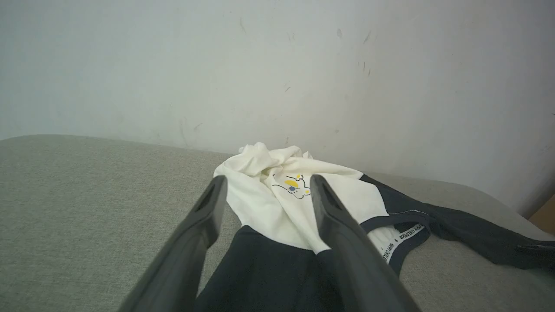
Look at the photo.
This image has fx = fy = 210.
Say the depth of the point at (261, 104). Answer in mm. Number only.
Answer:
503
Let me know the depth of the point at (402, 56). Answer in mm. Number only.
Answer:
478
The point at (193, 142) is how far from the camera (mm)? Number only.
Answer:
533
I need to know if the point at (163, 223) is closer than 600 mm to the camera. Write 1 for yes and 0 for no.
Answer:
1
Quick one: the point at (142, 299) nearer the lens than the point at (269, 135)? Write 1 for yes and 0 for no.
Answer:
1
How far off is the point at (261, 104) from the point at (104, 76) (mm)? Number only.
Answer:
338
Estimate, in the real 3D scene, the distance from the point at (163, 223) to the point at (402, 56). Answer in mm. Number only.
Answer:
562
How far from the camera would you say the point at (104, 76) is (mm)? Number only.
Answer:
443
